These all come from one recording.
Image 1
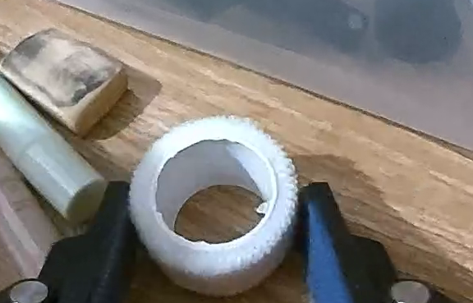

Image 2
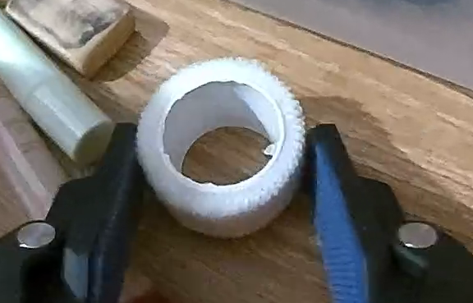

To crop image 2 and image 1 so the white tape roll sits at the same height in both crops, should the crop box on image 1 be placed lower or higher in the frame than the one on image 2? lower
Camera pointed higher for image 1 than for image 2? yes
